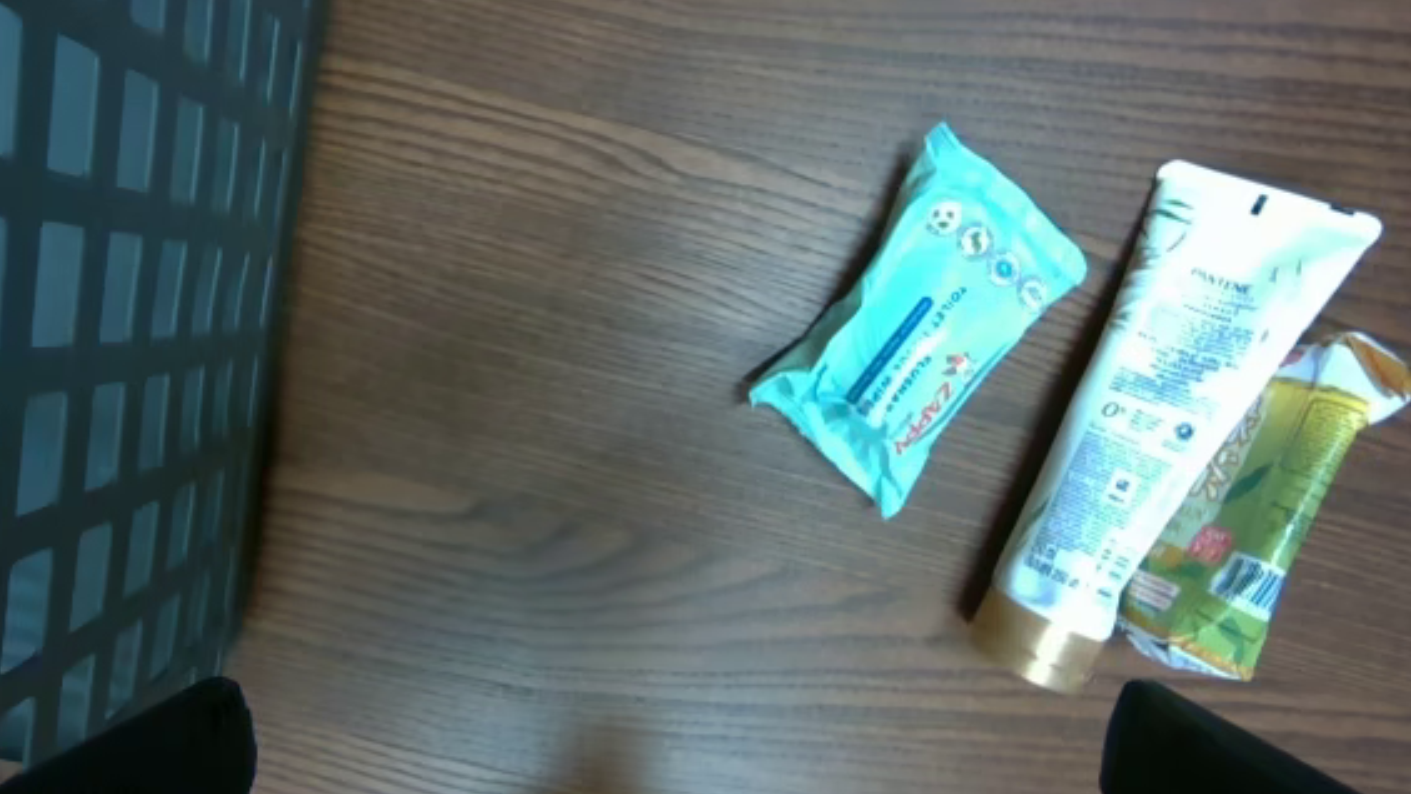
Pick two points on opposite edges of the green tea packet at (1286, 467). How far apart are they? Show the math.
Real span ≈ 14.0 cm
Opposite edges: (1169, 665), (1364, 336)
Span in pixels = √((1364 - 1169)² + (665 - 336)²) = 382 px
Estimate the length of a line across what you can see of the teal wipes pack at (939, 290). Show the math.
Real span ≈ 12.4 cm
Opposite edges: (817, 445), (1020, 189)
Span in pixels = √((1020 - 817)² + (445 - 189)²) = 327 px
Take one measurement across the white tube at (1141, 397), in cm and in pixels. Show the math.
Real span ≈ 21.0 cm
Opposite edges: (979, 644), (1277, 191)
Span in pixels = √((1277 - 979)² + (644 - 191)²) = 542 px
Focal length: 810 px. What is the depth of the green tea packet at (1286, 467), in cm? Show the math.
Depth = focal length · real span / span in pixels = 810 · 14.0 / 382 = 29.7 cm
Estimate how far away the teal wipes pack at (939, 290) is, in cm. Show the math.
Depth = focal length · real span / span in pixels = 810 · 12.4 / 327 = 30.7 cm
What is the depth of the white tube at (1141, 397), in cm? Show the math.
Depth = focal length · real span / span in pixels = 810 · 21.0 / 542 = 31.4 cm
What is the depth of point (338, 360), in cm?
34.0
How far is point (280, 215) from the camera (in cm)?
29.3
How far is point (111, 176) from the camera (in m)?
0.184
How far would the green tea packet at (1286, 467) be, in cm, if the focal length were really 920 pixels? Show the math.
Depth = focal length · real span / span in pixels = 920 · 14.0 / 382 = 33.7 cm
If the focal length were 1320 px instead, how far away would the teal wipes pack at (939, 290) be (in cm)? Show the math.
Depth = focal length · real span / span in pixels = 1320 · 12.4 / 327 = 50.1 cm
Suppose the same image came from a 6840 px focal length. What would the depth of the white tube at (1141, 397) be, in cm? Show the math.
Depth = focal length · real span / span in pixels = 6840 · 21.0 / 542 = 265.0 cm
